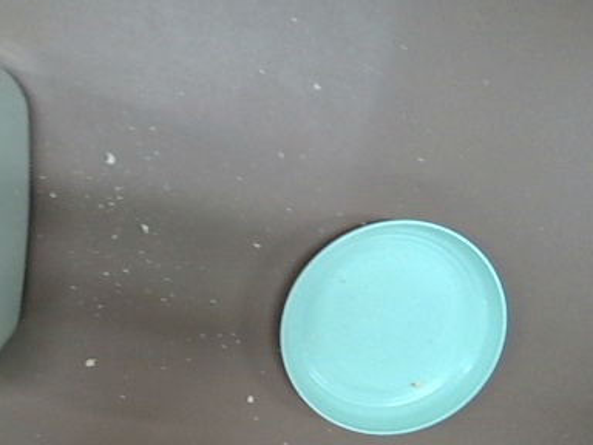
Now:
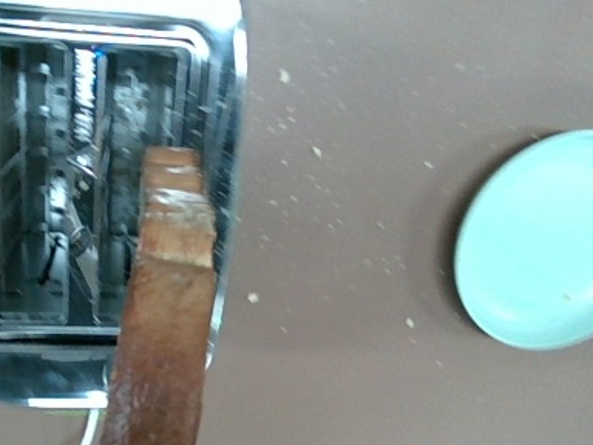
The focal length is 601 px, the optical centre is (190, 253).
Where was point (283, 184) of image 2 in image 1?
[115, 257]
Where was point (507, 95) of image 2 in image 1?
[331, 183]
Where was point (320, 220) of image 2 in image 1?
[152, 292]
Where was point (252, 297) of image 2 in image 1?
[90, 363]
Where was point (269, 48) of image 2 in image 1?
[96, 133]
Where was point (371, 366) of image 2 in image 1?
[214, 440]
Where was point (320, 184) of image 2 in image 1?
[150, 259]
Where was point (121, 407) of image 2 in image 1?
moved
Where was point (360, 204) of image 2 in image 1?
[191, 280]
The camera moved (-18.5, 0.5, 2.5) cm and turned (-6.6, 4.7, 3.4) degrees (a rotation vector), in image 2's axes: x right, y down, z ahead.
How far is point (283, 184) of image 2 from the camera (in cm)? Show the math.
Match in image 1: (115, 257)
Lens distortion: small
With the camera's turn undone = (115, 257) rotated by (6.6, -4.7, -3.4) degrees = (62, 193)
Disparity in x = 62 - 283 = -221 px
Pixels from centre = 62 - 190 = -128 px
Depth = (focal length * move right - pixels from centre * move ahead) / disparity = (601 * (-18.5) - (-128) * 2.5) / (-221) = (-11118.5 - (-320)) / (-221) = -10798.5 / (-221) = 48.9 cm
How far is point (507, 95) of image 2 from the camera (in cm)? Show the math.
Match in image 1: (331, 183)
Lens distortion: small
With the camera's turn undone = (331, 183) rotated by (6.6, -4.7, -3.4) degrees = (276, 106)
Disparity in x = 276 - 507 = -231 px
Pixels from centre = 276 - 190 = 86 px
Depth = (focal length * move right - pixels from centre * move ahead) / disparity = (601 * (-18.5) - 86 * 2.5) / (-231) = (-11118.5 - 215) / (-231) = -11333.5 / (-231) = 49.1 cm
